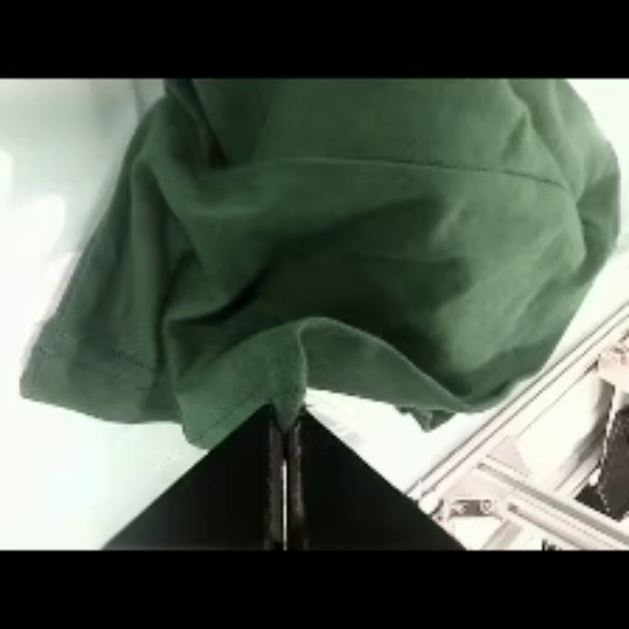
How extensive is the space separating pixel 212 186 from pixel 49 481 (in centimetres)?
10.6

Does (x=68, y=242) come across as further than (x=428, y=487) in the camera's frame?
No

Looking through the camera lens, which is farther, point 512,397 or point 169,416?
point 512,397

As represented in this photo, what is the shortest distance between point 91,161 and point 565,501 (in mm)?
312

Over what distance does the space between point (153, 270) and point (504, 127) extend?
10.1 centimetres

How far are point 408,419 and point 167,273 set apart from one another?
19.6 centimetres

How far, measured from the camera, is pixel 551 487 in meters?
0.552

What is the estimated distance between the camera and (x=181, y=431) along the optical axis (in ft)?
0.793

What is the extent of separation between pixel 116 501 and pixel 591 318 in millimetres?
391

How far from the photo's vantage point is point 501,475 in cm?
39.6

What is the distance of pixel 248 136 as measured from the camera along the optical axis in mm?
176

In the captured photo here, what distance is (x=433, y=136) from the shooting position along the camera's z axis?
6.15 inches

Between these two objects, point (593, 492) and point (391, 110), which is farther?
point (593, 492)

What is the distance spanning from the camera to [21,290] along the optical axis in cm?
18.2

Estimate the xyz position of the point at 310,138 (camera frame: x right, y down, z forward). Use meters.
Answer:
(0.004, -0.045, 0.163)

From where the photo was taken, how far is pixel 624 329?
52.5 cm

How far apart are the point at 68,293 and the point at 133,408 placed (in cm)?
4.4

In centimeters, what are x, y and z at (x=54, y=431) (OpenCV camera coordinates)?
(-7.2, 3.2, 20.5)

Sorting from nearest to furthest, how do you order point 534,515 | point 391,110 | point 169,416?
point 391,110
point 169,416
point 534,515

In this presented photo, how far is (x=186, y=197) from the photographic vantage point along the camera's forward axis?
17.7cm

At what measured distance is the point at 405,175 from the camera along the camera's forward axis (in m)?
0.160

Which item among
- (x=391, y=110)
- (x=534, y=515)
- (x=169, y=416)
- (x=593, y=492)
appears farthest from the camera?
(x=593, y=492)

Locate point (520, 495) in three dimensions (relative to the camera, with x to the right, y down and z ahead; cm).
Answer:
(13.0, 9.7, 38.3)
